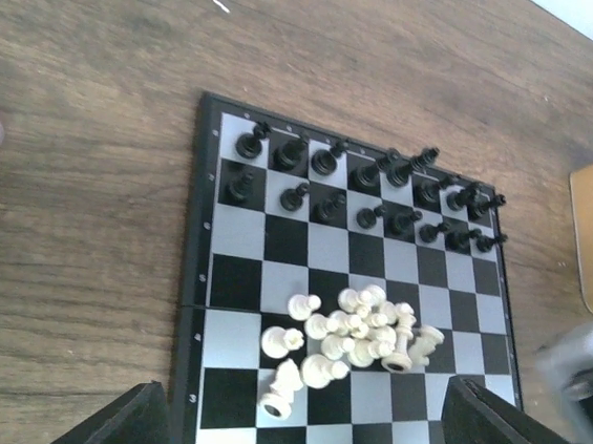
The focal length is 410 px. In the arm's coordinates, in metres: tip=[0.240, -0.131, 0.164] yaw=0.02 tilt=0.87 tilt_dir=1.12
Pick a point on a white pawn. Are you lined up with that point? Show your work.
White pawn: pixel (301, 304)
Spot straight below the gripper: (174, 397)
Gap right in the picture ≈ 0.065 m
Gap up in the picture ≈ 0.053 m
Picture right, in the arm's axes = (cos(yaw), sin(yaw)) = (cos(0.02), sin(0.02)) = (1.000, 0.020)
Picture up, in the arm's axes = (-sin(yaw), cos(yaw)) = (-0.020, 1.000)
Move = gap right · picture right + gap up · picture up = 0.065 · (1.000, 0.020) + 0.053 · (-0.020, 1.000) = (0.064, 0.054) m
New position = tip + move = (0.240, -0.131) + (0.064, 0.054) = (0.304, -0.077) m
Length of the move = √(0.064² + 0.054²) = 0.084 m
Lined up (within 0.02 m)? 0.084 ≥ 0.02, so no
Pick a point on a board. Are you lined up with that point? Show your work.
Board: pixel (361, 436)
Spot straight below the gripper: (174, 397)
Gap right in the picture ≈ 0.113 m
Gap up in the picture ≈ -0.024 m
Picture right, in the arm's axes = (cos(yaw), sin(yaw)) = (cos(0.02), sin(0.02)) = (1.000, 0.020)
Picture up, in the arm's axes = (-sin(yaw), cos(yaw)) = (-0.020, 1.000)
Move = gap right · picture right + gap up · picture up = 0.113 · (1.000, 0.020) + (-0.024) · (-0.020, 1.000) = (0.113, -0.022) m
New position = tip + move = (0.240, -0.131) + (0.113, -0.022) = (0.353, -0.153) m
Length of the move = √(0.113² + (-0.022)²) = 0.115 m
Lined up (within 0.02 m)? 0.115 ≥ 0.02, so no
